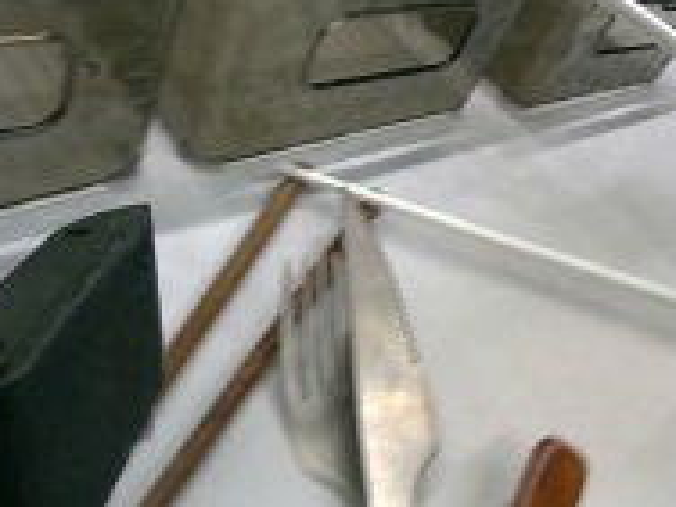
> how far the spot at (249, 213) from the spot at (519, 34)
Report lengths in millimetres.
approx 172 mm
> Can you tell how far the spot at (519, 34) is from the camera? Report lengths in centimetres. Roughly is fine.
36 cm from the camera.
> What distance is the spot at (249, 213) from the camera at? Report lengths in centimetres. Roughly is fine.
About 27 cm from the camera.
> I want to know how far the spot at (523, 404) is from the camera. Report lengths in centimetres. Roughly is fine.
The spot at (523, 404) sits about 25 cm away.
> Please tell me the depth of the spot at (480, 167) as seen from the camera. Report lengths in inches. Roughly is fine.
Its depth is about 13 in.
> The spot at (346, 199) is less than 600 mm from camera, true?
Yes.
